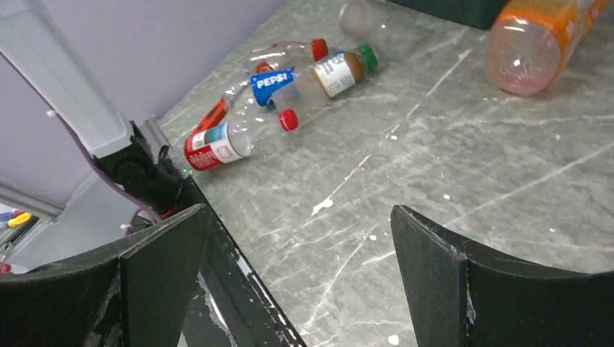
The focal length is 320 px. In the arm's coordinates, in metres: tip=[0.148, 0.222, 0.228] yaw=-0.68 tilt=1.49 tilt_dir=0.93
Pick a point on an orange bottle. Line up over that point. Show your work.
Orange bottle: pixel (540, 28)
Spot straight below the gripper: (402, 305)
Error right in the image: about 0.187 m
Error up in the image: about 0.211 m
Image right, in the arm's axes = (cos(yaw), sin(yaw)) = (cos(-0.68), sin(-0.68)) = (0.778, -0.629)
Image up, in the arm's axes = (-sin(yaw), cos(yaw)) = (0.629, 0.778)
Move = error right * image right + error up * image up = 0.187 * (0.778, -0.629) + 0.211 * (0.629, 0.778) = (0.278, 0.047) m
New position = tip + move = (0.148, 0.222) + (0.278, 0.047) = (0.426, 0.269) m
Length of the move = sqrt(0.278^2 + 0.047^2) = 0.282 m
Lined up already (within 0.02 m)? 0.282 >= 0.02, so no
